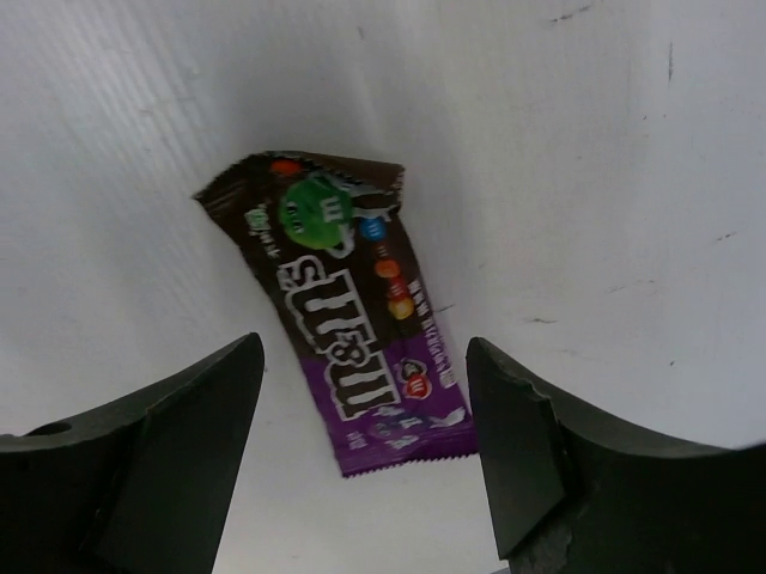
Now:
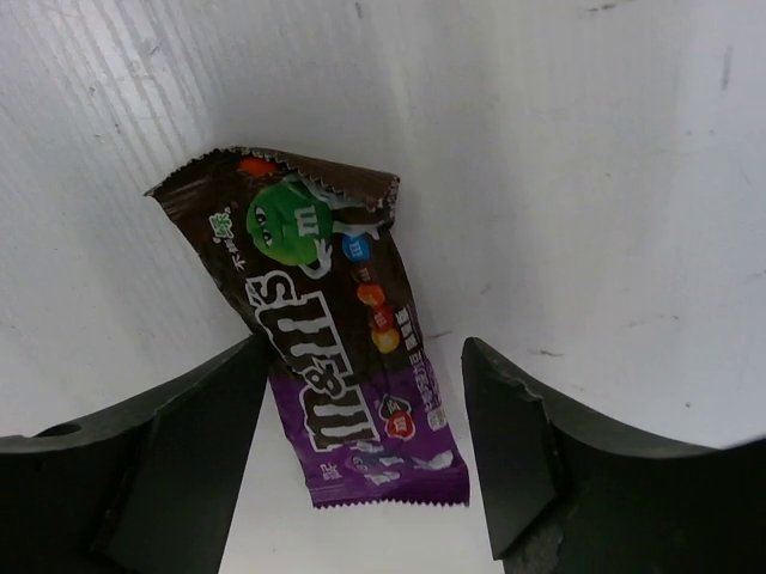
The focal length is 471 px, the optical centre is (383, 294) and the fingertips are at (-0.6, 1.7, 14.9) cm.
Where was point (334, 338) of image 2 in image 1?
[358, 310]
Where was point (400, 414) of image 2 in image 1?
[416, 376]
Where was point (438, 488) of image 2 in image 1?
[454, 445]
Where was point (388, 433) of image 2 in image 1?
[407, 394]
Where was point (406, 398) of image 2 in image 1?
[421, 360]
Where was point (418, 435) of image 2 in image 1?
[433, 394]
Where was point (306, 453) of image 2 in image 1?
[334, 425]
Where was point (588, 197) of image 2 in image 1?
[563, 178]
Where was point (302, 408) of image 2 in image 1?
[328, 383]
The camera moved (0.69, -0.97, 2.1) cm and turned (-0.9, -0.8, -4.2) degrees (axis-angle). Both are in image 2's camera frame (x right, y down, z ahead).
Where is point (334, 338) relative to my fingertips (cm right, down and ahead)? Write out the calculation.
Match in image 1: (358, 310)
Lens distortion: small
Without the rotation = (358, 310) rotated by (0.9, 0.8, 4.2) degrees = (364, 301)
Parallax in y = 301 - 338 = -37 px
Pixels from centre = 301 - 294 = 7 px
Depth = (focal length * move down - pixels from centre * move ahead) / parallax = (471 * (-0.97) - 7 * 2.1) / (-37) = (-456.87 - 14.7) / (-37) = -471.57 / (-37) = 12.7 cm
Right of the camera = (x - centre x) * depth / focal length = (334 - 383) * 12.7 / 471 = -1.3 cm
Down from the camera = (y - centre y) * depth / focal length = (338 - 294) * 12.7 / 471 = 1.2 cm
Offset = (right, down, depth) - fingertips = (-1.3, 1.2, 12.7) - (-0.6, 1.7, 14.9) = (-0.7, -0.5, -2.2) cm
Between the fingers? no
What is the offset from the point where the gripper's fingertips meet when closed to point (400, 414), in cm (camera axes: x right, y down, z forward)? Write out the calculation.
Match in image 1: (416, 376)
Lens distortion: small
Without the rotation = (416, 376) rotated by (0.9, 0.8, 4.2) degrees = (417, 371)
Parallax in y = 371 - 414 = -43 px
Pixels from centre = 371 - 294 = 77 px
Depth = (focal length * move down - pixels from centre * move ahead) / parallax = (471 * (-0.97) - 77 * 2.1) / (-43) = (-456.87 - 161.7) / (-43) = -618.57 / (-43) = 14.4 cm
Right of the camera = (x - centre x) * depth / focal length = (400 - 383) * 14.4 / 471 = 0.5 cm
Down from the camera = (y - centre y) * depth / focal length = (414 - 294) * 14.4 / 471 = 3.7 cm
Offset = (right, down, depth) - fingertips = (0.5, 3.7, 14.4) - (-0.6, 1.7, 14.9) = (1.1, 2.0, -0.5) cm
Between the fingers? yes
